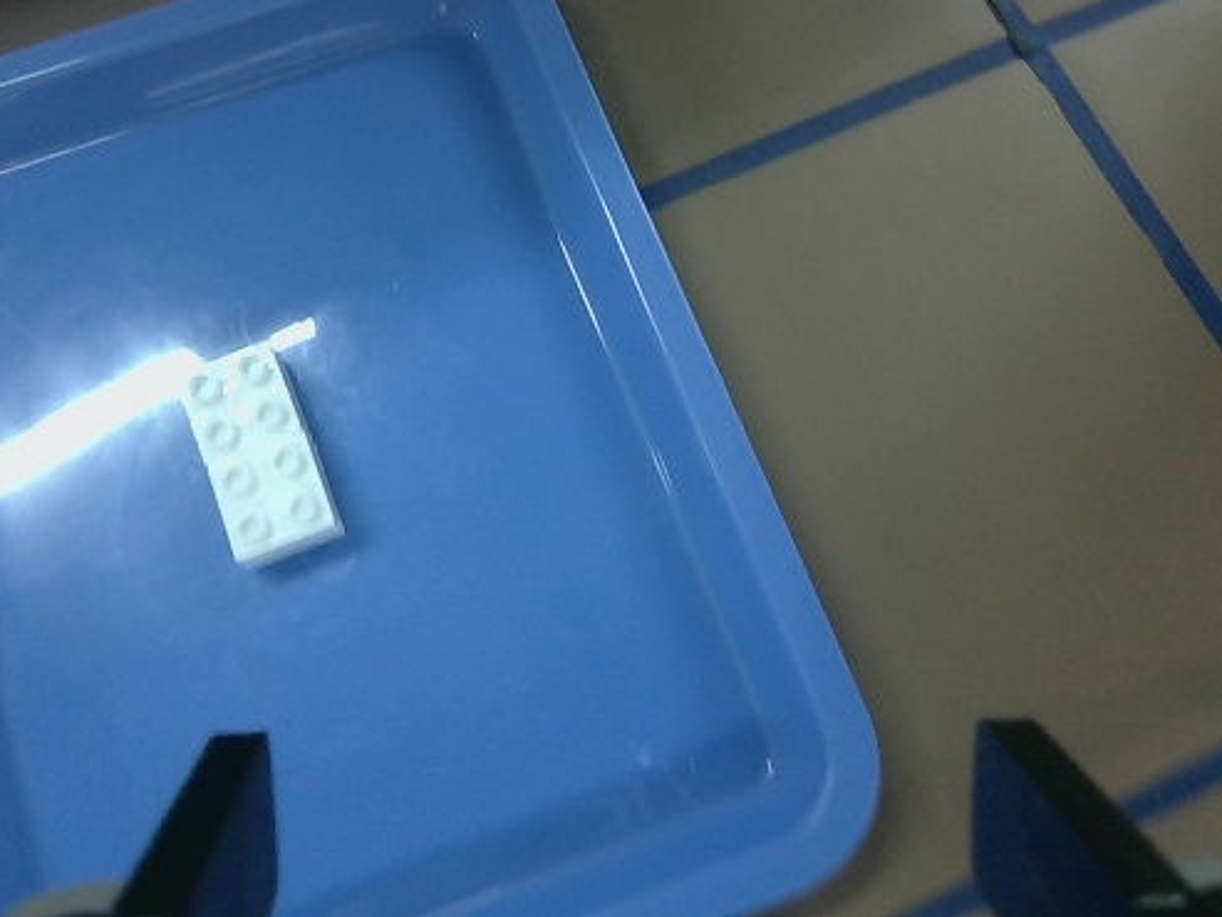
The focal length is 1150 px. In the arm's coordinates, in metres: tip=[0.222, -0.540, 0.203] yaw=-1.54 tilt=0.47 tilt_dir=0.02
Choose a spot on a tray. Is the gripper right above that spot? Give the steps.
Tray: at (556, 697)
Going straight down, the gripper lands at: (574, 759)
Offset right in the image ≈ -0.005 m
Offset up in the image ≈ 0.017 m
Image right, in the arm's axes = (cos(yaw), sin(yaw)) = (cos(-1.54), sin(-1.54)) = (0.031, -1.000)
Image up, in the arm's axes = (-sin(yaw), cos(yaw)) = (1.000, 0.031)
Move = offset right × image right + offset up × image up = -0.005 × (0.031, -1.000) + 0.017 × (1.000, 0.031) = (0.017, 0.006) m
Target = tip + move = (0.222, -0.540) + (0.017, 0.006) = (0.239, -0.534) m
Length of the move = √(0.017² + 0.006²) = 0.018 m
Lined up (within 0.02 m)? 0.018 < 0.02, so yes
